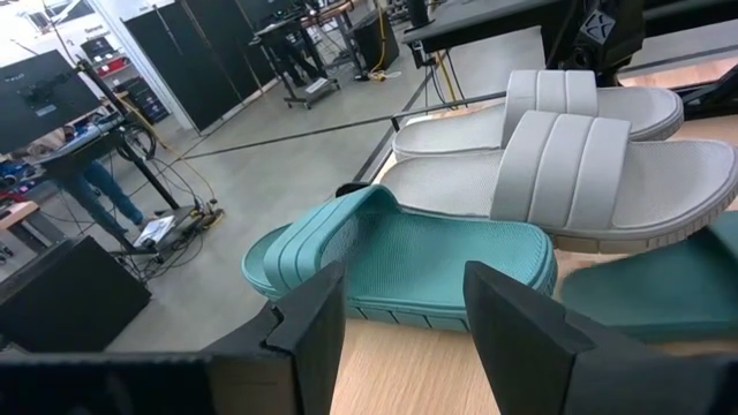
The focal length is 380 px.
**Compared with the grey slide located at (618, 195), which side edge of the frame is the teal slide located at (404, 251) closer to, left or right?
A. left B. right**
A.

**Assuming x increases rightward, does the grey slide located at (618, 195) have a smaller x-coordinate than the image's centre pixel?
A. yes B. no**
B.

